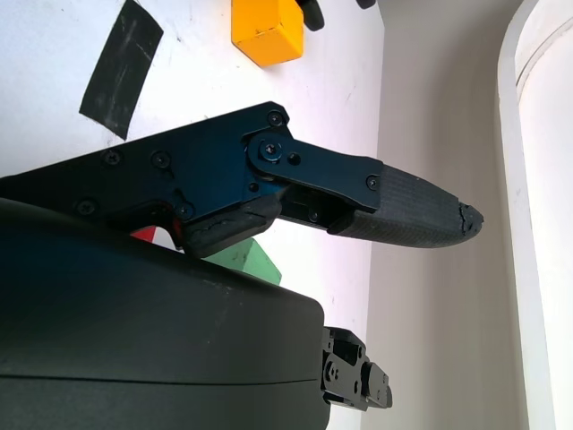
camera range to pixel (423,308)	776 mm
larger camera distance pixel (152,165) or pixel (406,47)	pixel (406,47)
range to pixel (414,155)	946 mm
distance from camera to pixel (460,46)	1009 mm
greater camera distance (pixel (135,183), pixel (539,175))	pixel (539,175)
